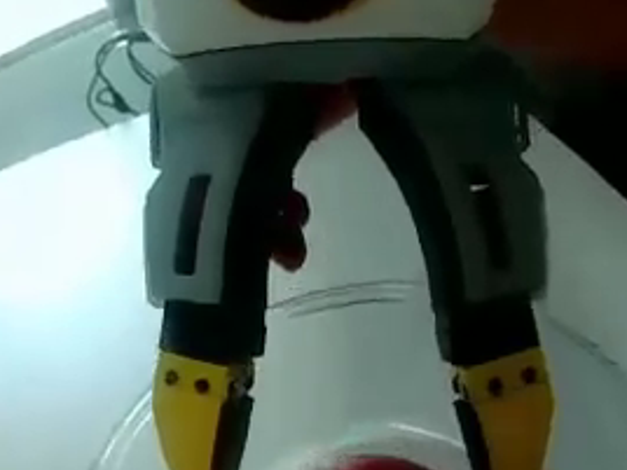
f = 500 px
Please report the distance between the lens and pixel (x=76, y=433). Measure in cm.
22.4 cm
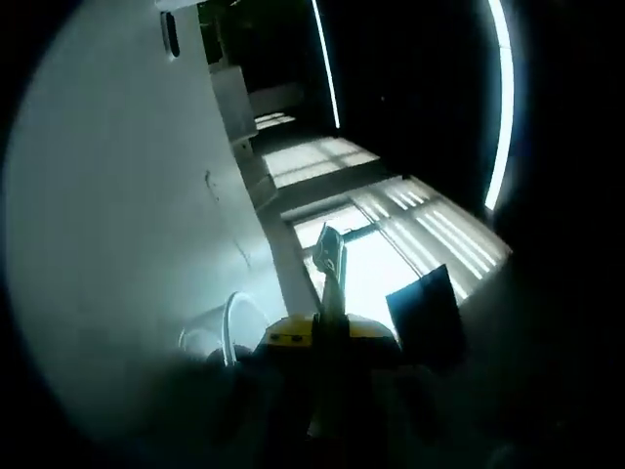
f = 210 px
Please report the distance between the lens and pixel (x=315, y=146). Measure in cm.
410.5 cm
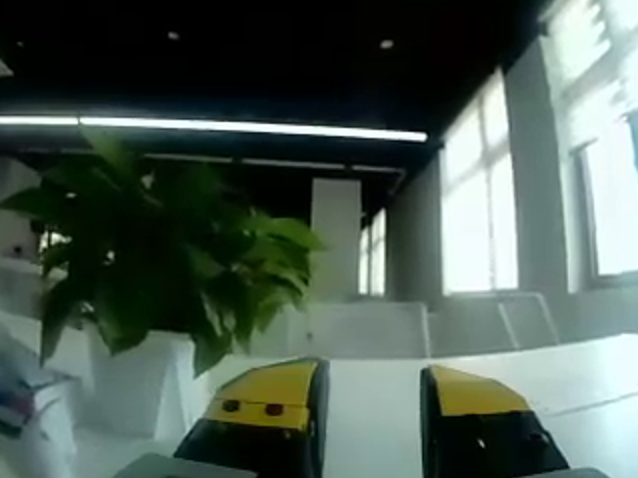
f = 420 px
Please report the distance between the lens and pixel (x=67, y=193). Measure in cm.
34.6 cm
